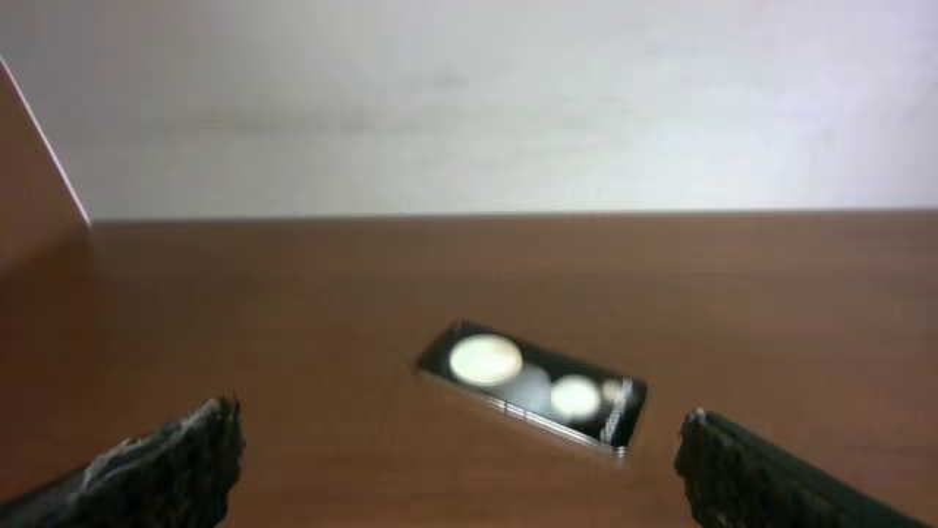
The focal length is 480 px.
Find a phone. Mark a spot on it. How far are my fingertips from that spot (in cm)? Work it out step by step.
Where the fingertips would meet: pixel (465, 433), depth: about 9.5 cm
Phone: pixel (567, 396), depth: about 34.8 cm
Forward = object depth - fingertip depth = 34.8 - 9.5 = 25.3 cm
Right of the fingertips: about 7.3 cm
Down from the fingertips: about 6.3 cm
Distance = sqrt(forward^2 + right^2 + down^2) = sqrt(25.3^2 + 7.3^2 + 6.3^2) = 27.1 cm
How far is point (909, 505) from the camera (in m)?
0.264
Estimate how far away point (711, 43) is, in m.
0.521
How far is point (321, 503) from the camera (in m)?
0.281
